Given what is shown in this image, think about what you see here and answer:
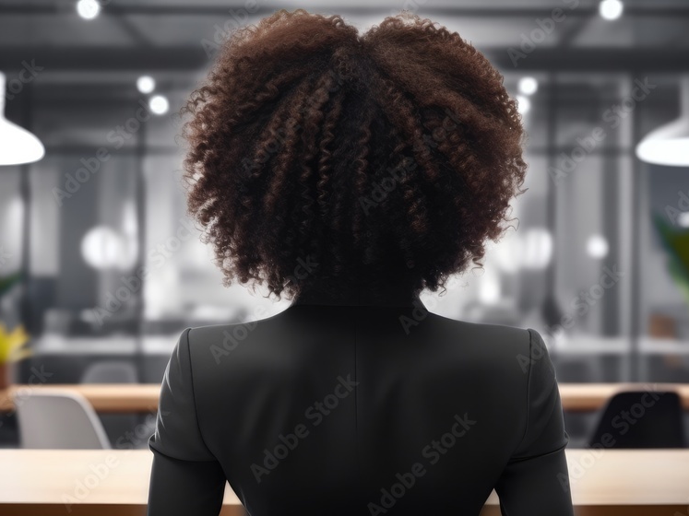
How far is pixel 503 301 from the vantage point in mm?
5674

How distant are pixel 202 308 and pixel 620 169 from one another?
162 inches

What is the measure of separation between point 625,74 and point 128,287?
491cm

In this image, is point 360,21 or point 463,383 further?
point 360,21

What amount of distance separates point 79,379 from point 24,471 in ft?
14.3

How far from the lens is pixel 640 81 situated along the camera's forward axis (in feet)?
18.5

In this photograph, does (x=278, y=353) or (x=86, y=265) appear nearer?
(x=278, y=353)

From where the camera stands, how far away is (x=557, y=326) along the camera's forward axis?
5.55 m

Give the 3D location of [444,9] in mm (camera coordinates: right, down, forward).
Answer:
(852, -2125, 5307)

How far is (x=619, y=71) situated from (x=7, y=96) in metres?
5.59

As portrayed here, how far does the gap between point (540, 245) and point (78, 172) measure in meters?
4.29

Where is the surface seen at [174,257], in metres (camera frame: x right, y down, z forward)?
(-1.56, 0.00, 5.73)

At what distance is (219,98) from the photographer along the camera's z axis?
0.80 m

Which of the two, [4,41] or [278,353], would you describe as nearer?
[278,353]

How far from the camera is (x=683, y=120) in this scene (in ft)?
11.2

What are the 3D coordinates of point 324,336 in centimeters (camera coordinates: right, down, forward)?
(-2, 10, 76)

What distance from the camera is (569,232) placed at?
5.69 metres

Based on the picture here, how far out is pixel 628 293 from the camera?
5.67 metres

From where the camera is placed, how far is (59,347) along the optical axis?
220 inches

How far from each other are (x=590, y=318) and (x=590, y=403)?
236 centimetres

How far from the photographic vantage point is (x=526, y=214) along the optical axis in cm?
576
